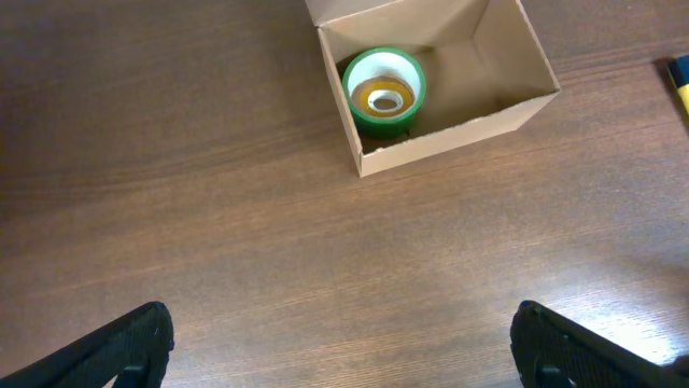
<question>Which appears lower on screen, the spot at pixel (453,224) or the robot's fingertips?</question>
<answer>In the 2D image, the robot's fingertips appear lower than the spot at pixel (453,224).</answer>
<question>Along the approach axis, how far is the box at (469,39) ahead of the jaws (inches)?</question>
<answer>About 16.1 inches.</answer>
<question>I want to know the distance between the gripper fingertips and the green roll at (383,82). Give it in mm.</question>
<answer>360 millimetres away.</answer>
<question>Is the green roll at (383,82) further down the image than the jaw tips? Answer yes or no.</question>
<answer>No.</answer>
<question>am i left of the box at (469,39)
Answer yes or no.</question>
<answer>yes</answer>
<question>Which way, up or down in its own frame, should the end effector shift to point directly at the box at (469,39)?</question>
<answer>The gripper should go up.</answer>
